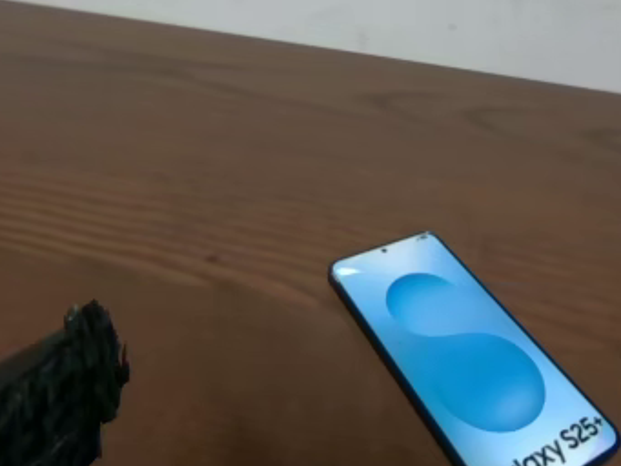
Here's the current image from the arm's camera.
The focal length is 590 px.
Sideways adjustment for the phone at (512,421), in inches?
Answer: 2.5 in to the right or so.
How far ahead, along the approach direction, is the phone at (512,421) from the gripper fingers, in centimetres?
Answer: That'd be 11.3 cm.
